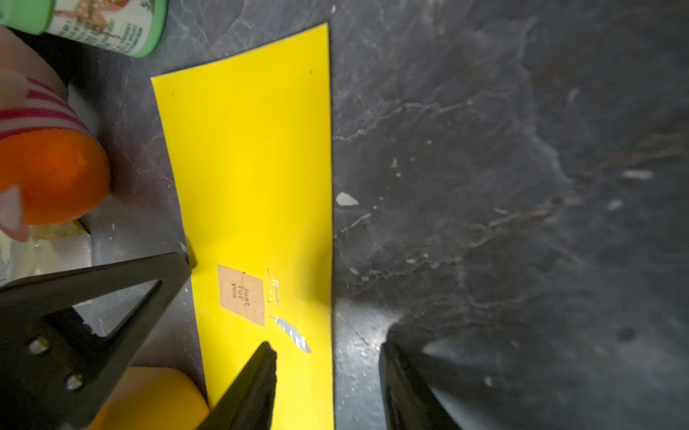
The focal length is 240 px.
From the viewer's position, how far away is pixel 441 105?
0.072 metres

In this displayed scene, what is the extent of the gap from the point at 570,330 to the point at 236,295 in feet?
0.466

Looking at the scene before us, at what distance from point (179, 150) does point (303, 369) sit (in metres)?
0.134

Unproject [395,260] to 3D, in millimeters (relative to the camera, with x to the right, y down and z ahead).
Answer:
(22, 15, 88)

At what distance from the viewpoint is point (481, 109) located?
0.067 meters

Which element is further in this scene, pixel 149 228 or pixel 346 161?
pixel 149 228

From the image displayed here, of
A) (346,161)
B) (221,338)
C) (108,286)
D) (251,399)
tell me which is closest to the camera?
(251,399)

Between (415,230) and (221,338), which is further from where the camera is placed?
(221,338)

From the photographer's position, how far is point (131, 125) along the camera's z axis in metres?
0.166

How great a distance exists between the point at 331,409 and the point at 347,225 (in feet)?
0.285

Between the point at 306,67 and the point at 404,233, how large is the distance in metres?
0.068

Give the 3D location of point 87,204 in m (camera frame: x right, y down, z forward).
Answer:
(-0.181, -0.008, 0.177)

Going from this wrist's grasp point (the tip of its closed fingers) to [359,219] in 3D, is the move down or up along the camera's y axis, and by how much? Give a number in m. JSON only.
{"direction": "up", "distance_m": 0.049}

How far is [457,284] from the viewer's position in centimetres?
7.9

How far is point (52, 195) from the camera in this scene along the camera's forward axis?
153 millimetres

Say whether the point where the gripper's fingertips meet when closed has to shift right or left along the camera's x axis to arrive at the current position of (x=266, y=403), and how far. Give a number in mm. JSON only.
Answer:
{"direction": "left", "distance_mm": 22}

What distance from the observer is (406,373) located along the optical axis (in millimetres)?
76

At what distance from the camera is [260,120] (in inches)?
4.21

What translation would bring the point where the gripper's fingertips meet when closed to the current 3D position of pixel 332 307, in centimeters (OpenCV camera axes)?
(-0.1, -1.3, 1.1)

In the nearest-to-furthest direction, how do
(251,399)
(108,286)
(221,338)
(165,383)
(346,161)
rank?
(251,399) < (346,161) < (108,286) < (221,338) < (165,383)

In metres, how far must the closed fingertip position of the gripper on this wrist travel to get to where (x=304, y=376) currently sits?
0.040

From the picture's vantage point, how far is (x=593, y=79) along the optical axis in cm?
5.6

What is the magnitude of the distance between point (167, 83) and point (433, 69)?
0.143 metres

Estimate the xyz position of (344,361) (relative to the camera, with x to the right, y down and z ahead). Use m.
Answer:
(0.005, 0.061, 0.108)

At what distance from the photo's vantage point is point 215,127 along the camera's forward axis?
0.123m

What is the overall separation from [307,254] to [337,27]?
0.081 metres

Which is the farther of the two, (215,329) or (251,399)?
(215,329)
